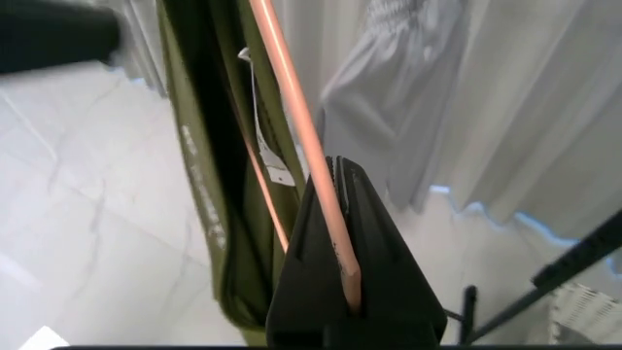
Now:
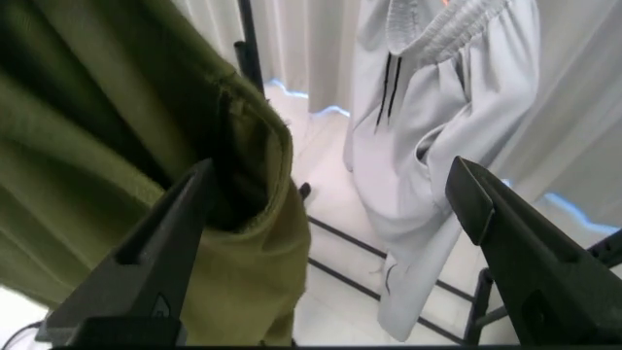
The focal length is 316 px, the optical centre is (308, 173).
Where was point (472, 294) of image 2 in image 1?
[460, 313]
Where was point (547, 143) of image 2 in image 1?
[511, 167]
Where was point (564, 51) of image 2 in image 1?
[516, 87]
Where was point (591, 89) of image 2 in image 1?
[542, 119]
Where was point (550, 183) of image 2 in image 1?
[517, 204]
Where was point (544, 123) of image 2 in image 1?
[507, 150]
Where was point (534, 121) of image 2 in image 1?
[497, 147]
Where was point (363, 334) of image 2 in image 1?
out of view
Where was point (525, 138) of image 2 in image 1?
[491, 163]
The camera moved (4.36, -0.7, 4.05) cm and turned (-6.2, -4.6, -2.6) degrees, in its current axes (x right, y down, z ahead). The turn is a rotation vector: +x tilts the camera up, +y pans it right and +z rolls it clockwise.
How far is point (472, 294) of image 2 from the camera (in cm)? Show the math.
Match in image 1: (460, 313)
Lens distortion: small
Corrected for the turn = (460, 313) rotated by (6.2, 4.6, 2.6) degrees = (479, 286)
Parallax in y = 286 - 294 = -8 px, too small to triangulate
Estimated depth ≈ 103.4 cm
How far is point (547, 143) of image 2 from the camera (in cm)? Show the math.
Match in image 1: (511, 167)
Lens distortion: small
Corrected for the turn = (511, 167) rotated by (6.2, 4.6, 2.6) degrees = (551, 142)
Parallax in x = 551 - 547 = 4 px, too small to triangulate
Estimated depth ≈ 104.1 cm
